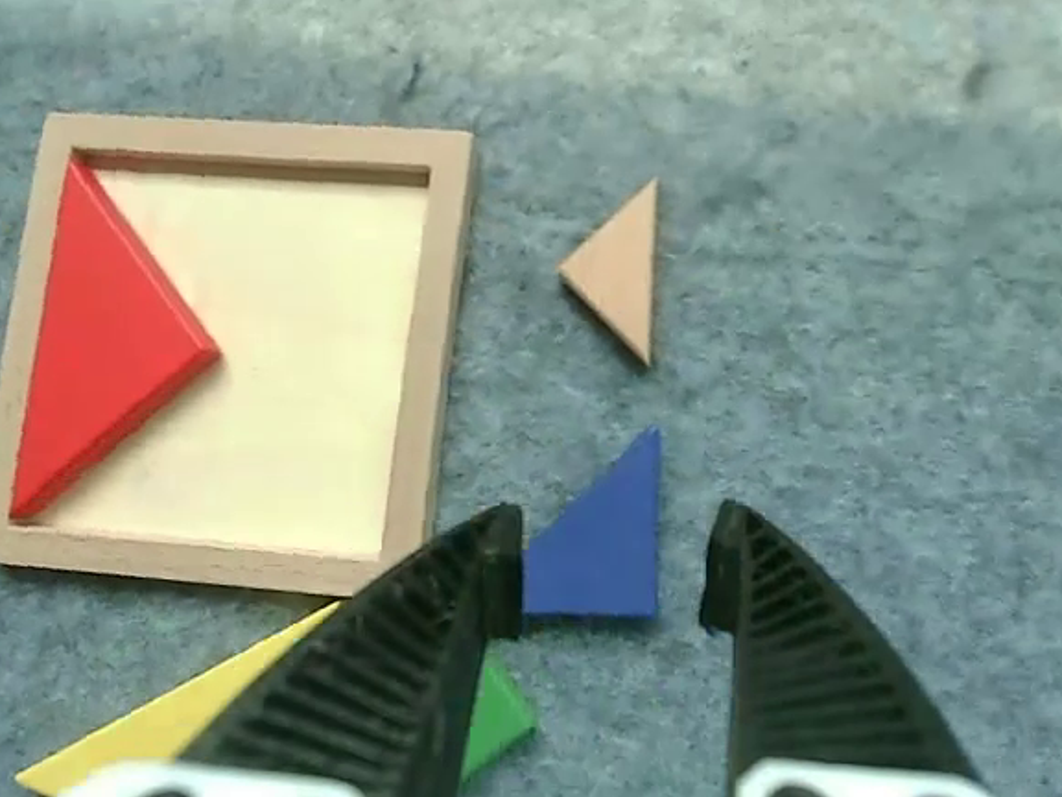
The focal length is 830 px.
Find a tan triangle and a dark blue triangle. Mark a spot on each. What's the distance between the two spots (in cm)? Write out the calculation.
Tan triangle: at (618, 277), depth ≈ 20.6 cm
Dark blue triangle: at (607, 548), depth ≈ 19.8 cm
Difference across the image ≈ 6.6 cm
Depth difference = 20.6 − 19.8 = 0.8 cm
Total distance = √(difference across the image² + depth difference²) = √(6.6² + 0.8²) = 6.6 cm
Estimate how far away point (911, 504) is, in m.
0.201
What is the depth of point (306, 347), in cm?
21.8
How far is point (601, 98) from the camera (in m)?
0.220
